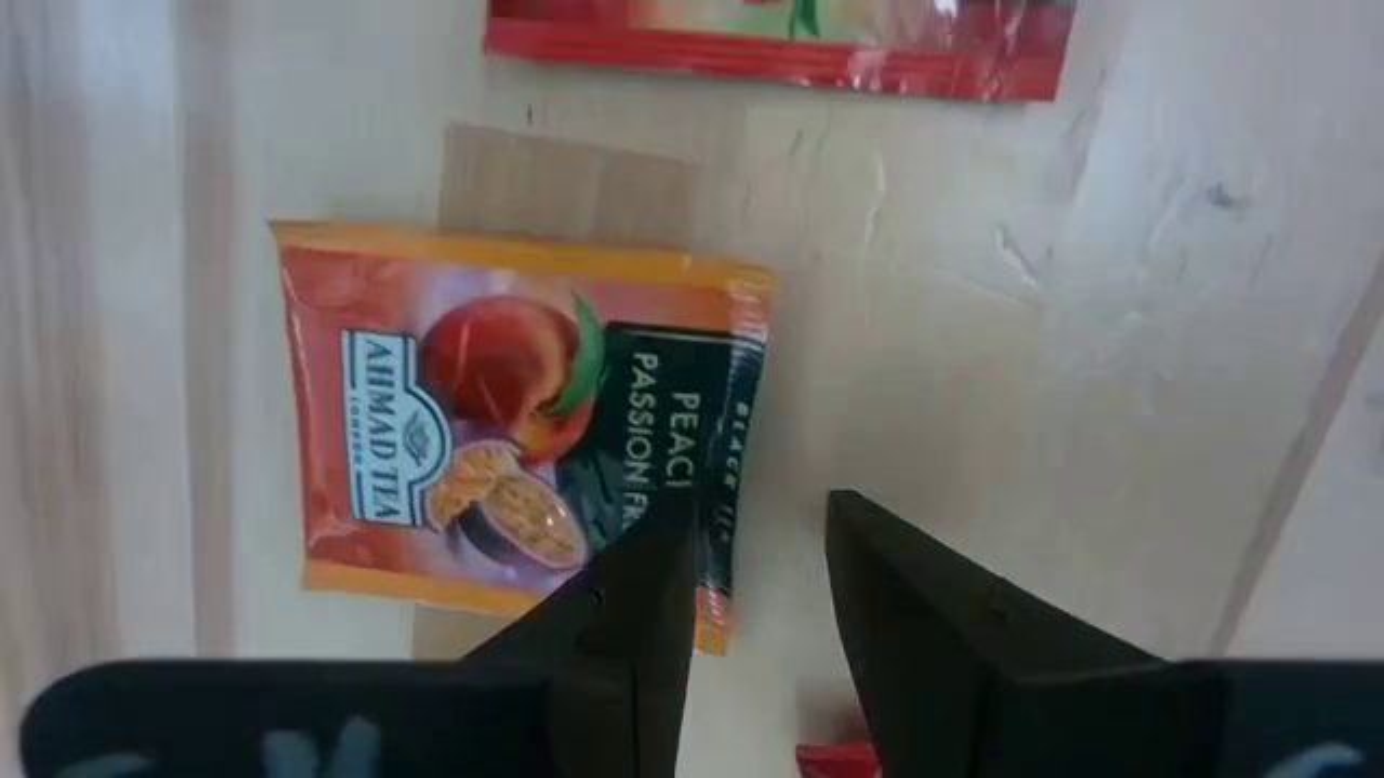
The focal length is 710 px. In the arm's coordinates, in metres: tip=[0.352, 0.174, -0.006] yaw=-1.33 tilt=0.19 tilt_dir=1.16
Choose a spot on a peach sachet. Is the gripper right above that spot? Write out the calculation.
Peach sachet: pixel (520, 441)
Where the gripper would land: (764, 503)
Gap right in the picture ≈ -0.038 m
Gap up in the picture ≈ 0.010 m
Picture right, in the arm's axes = (cos(yaw), sin(yaw)) = (cos(-1.33), sin(-1.33)) = (0.238, -0.971)
Picture up, in the arm's axes = (-sin(yaw), cos(yaw)) = (0.971, 0.238)
Move = gap right × picture right + gap up × picture up = -0.038 × (0.238, -0.971) + 0.010 × (0.971, 0.238) = (0.001, 0.039) m
New position = tip + move = (0.352, 0.174) + (0.001, 0.039) = (0.353, 0.213) m
Distance to move = √(0.001² + 0.039²) = 0.039 m
Lined up (within 0.02 m)? 0.039 ≥ 0.02, so no
